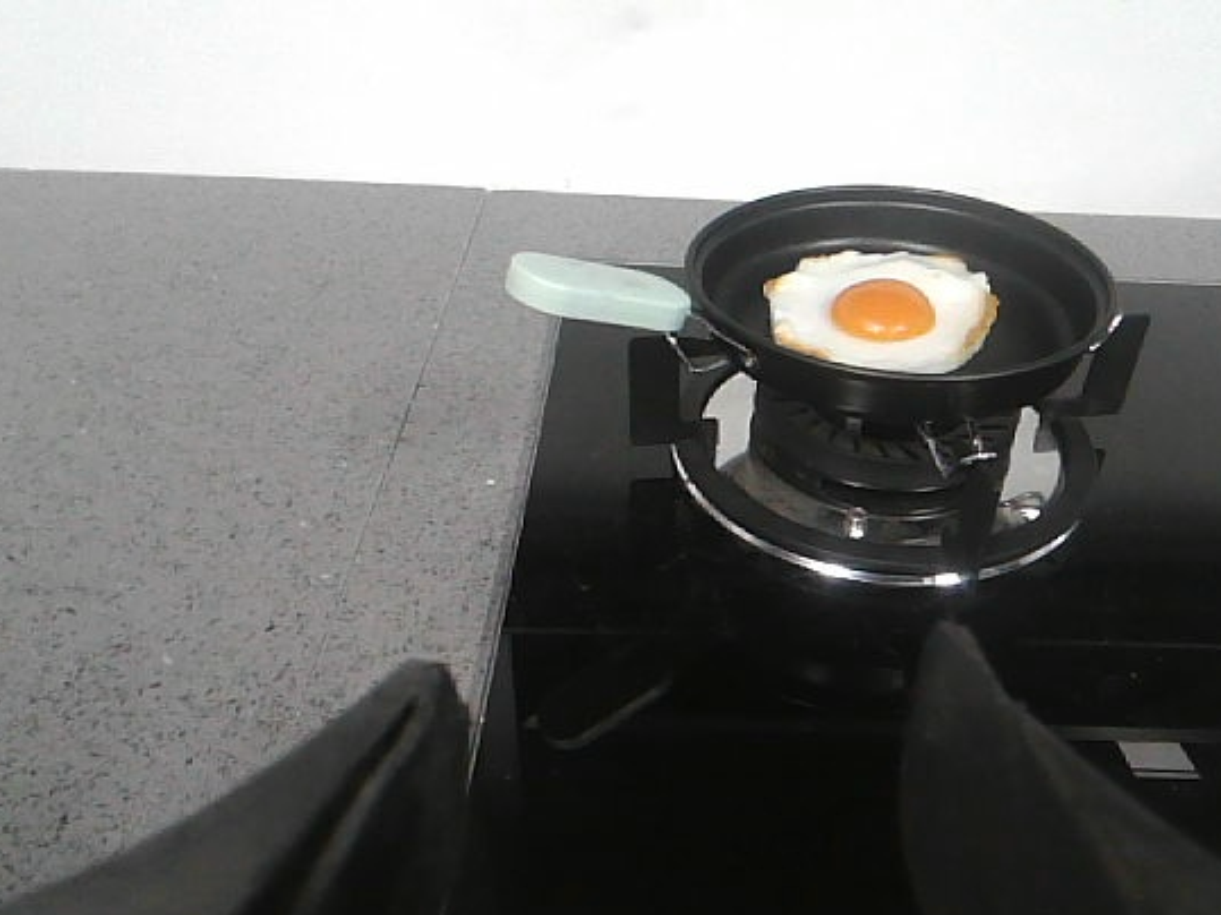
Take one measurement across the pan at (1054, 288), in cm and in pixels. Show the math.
Physical size: about 21.3 cm
Opposite edges: (511, 263), (1110, 329)
Size in pixels = sqrt((1110 - 511)^2 + (329 - 263)^2) = 603 px
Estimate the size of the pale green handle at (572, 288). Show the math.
Physical size: about 6.4 cm
Opposite edges: (506, 277), (689, 308)
Size in pixels = sqrt((689 - 506)^2 + (308 - 277)^2) = 186 px
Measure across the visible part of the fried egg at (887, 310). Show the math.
Physical size: about 8.8 cm
Opposite edges: (770, 304), (994, 317)
Size in pixels = sqrt((994 - 770)^2 + (317 - 304)^2) = 224 px
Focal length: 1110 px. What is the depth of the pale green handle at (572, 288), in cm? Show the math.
Distance from the camera = focal length * physical size / size in pixels = 1110 * 6.4 / 186 = 38.2 cm
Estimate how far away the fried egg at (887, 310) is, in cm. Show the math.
Distance from the camera = focal length * physical size / size in pixels = 1110 * 8.8 / 224 = 43.6 cm
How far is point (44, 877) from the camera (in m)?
0.317
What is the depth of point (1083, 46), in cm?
64.8
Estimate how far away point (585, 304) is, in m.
0.361
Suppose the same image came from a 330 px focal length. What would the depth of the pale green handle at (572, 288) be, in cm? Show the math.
Distance from the camera = focal length * physical size / size in pixels = 330 * 6.4 / 186 = 11.4 cm
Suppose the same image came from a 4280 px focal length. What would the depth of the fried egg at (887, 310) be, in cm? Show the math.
Distance from the camera = focal length * physical size / size in pixels = 4280 * 8.8 / 224 = 168.1 cm
